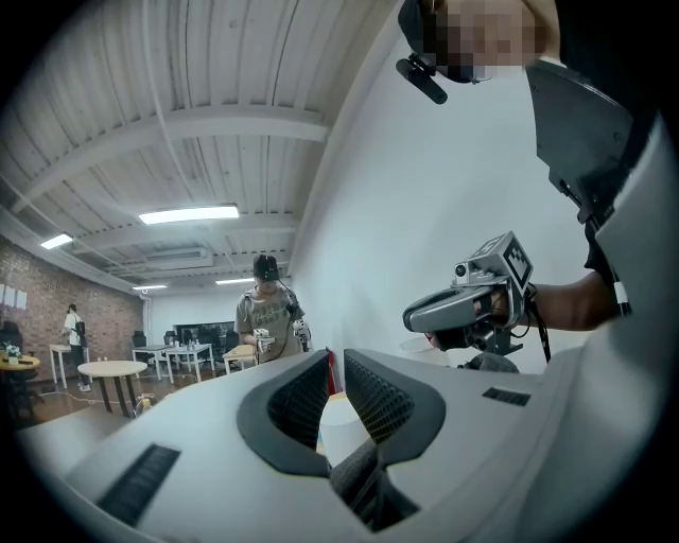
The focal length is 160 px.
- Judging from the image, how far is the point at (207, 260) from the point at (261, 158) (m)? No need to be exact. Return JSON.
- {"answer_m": 3.1}
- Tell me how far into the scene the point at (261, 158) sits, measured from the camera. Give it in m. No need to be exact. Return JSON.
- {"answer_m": 1.7}
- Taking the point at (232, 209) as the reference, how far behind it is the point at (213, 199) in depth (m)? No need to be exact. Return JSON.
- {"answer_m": 0.5}
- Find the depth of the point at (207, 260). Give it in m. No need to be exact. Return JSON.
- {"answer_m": 3.4}
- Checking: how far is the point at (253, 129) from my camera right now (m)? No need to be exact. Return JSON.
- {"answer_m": 1.1}
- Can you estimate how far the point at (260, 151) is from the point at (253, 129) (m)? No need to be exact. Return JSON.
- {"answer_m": 0.6}
